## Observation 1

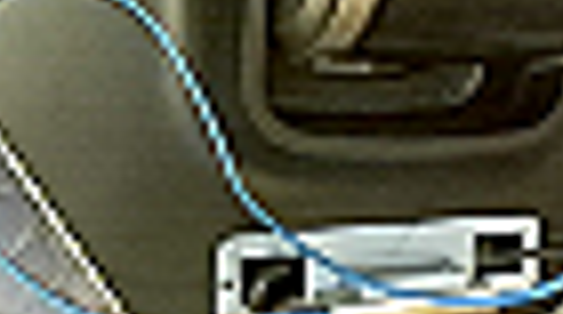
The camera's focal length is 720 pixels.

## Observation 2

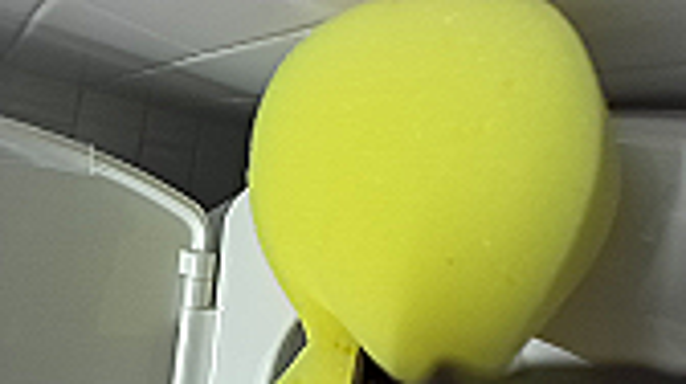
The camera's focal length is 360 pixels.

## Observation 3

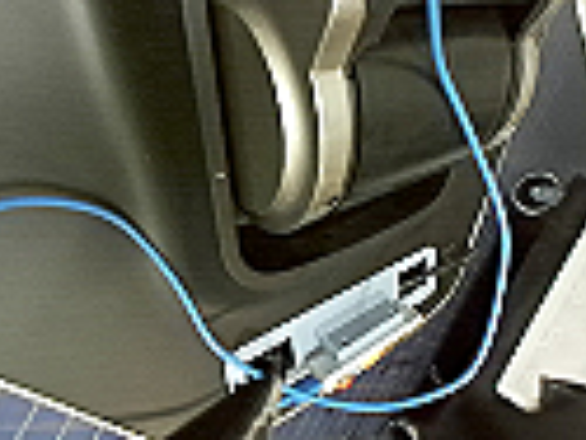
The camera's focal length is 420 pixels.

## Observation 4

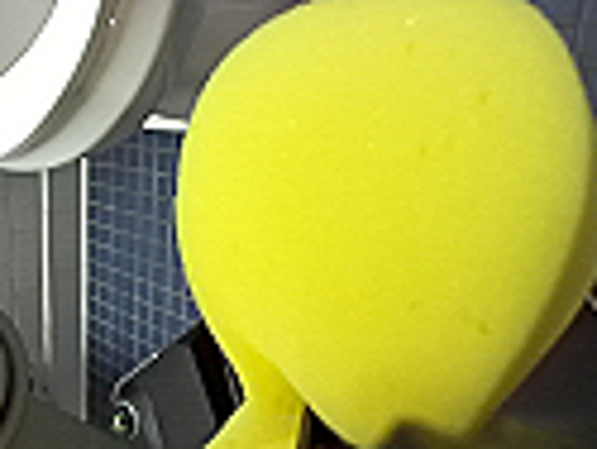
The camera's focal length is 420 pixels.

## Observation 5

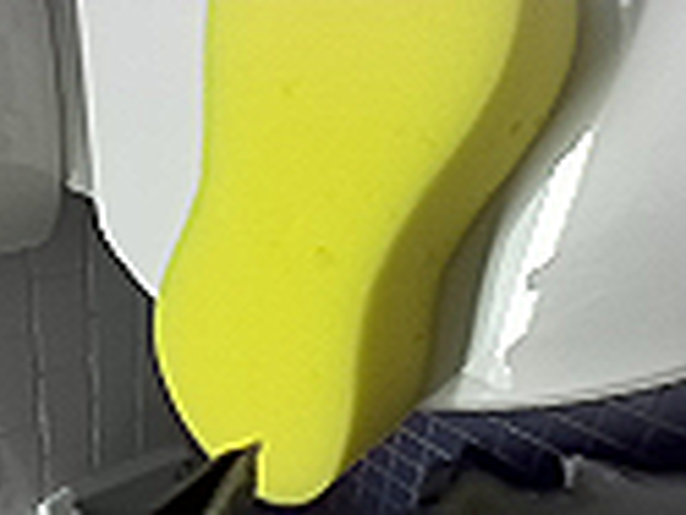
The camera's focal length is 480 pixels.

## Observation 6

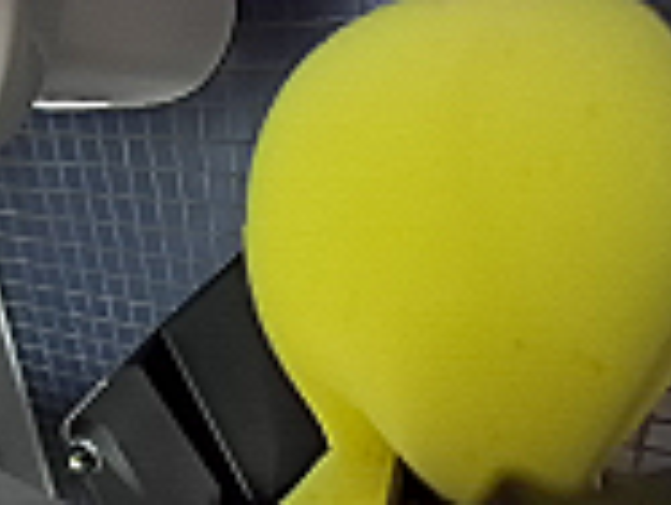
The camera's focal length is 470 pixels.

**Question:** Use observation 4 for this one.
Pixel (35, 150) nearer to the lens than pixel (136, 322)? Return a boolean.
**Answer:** True

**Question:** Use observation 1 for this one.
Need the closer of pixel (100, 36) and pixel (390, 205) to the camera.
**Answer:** Closer: pixel (100, 36)

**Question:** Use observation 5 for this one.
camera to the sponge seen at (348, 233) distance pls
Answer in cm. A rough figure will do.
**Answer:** It's roughly 15 cm from the lens.

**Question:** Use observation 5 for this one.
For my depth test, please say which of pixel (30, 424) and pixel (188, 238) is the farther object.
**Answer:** Pixel (30, 424), I'd say.

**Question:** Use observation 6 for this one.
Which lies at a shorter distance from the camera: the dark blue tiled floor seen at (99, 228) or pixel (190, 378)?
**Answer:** Pixel (190, 378) is closest.

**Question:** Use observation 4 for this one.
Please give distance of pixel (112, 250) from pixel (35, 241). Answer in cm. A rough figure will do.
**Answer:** Roughly 18 cm in a straight line.

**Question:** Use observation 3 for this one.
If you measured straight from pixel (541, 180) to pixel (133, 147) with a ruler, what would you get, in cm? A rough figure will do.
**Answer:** It's about 117 cm.

